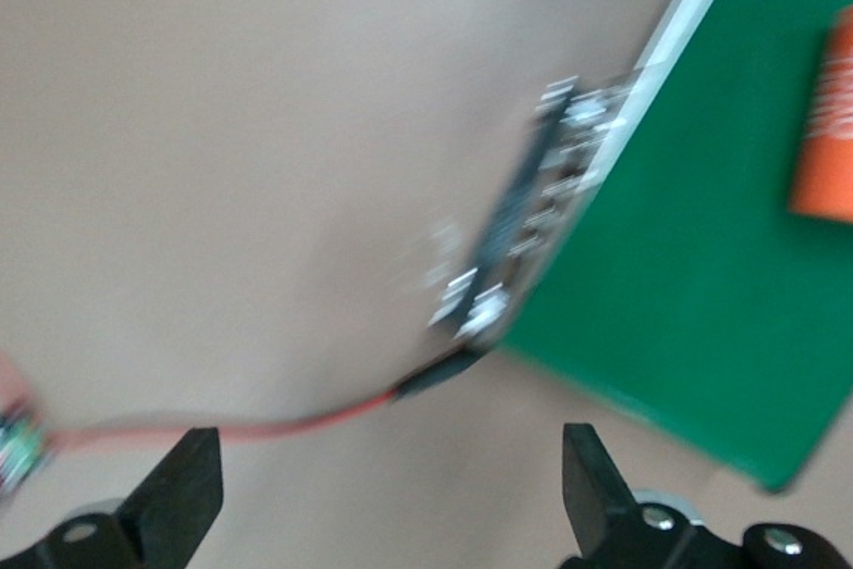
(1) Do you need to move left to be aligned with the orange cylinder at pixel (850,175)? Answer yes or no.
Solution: no
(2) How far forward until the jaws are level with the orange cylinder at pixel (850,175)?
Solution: around 7 cm
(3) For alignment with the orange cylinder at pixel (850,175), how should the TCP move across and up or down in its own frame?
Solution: right 18 cm and up 7 cm
